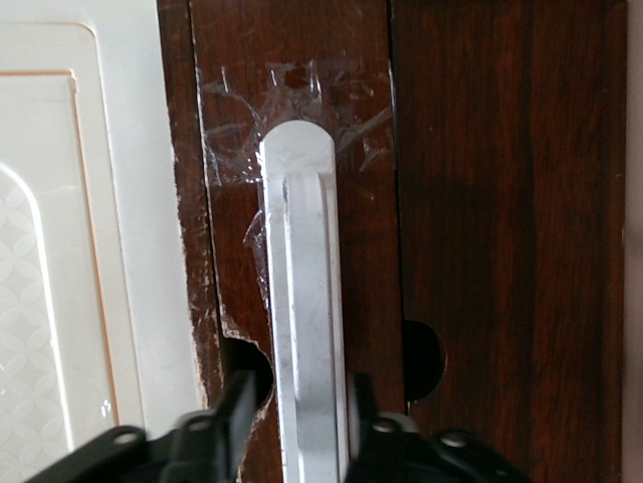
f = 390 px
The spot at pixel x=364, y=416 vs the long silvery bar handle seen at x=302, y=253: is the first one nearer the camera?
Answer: yes
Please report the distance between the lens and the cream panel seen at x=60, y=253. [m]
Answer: 0.175 m
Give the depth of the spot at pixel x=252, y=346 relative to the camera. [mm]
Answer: 177 mm
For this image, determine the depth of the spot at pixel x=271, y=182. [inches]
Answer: 6.3 in
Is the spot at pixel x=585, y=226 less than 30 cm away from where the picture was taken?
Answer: yes
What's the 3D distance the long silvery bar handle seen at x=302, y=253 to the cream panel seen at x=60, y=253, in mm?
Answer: 114 mm
